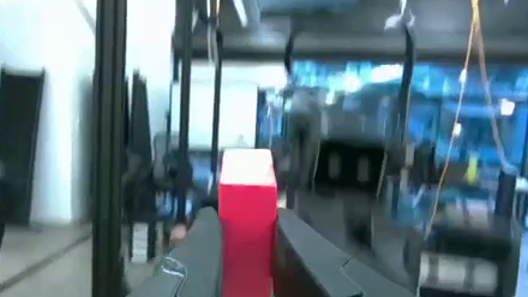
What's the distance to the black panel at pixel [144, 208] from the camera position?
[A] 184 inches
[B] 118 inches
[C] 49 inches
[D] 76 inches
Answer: D
